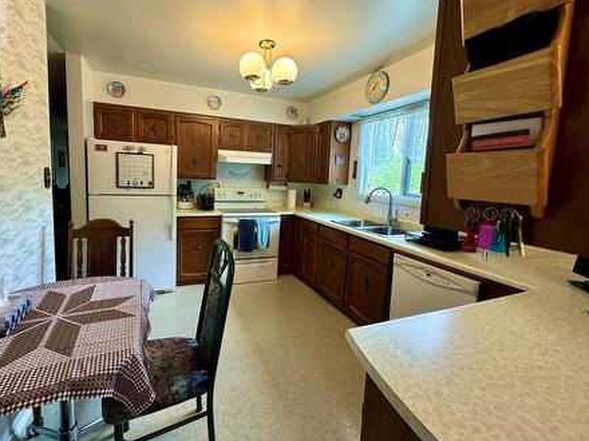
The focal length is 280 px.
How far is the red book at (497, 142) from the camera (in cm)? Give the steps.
Edge pixels: (470, 144), (530, 139)
Physical size: about 10.7 cm
Size in pixels = sqrt((530 - 470)^2 + (144 - 139)^2) = 60 px
Distance from the camera = focal length * physical size / size in pixels = 280 * 10.7 / 60 = 49.9 cm
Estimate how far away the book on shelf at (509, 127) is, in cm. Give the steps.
Edge pixels: (471, 130), (541, 130)
Physical size: about 12.1 cm
Size in pixels = 541 - 471 = 70 px
Distance from the camera = focal length * physical size / size in pixels = 280 * 12.1 / 70 = 48.4 cm
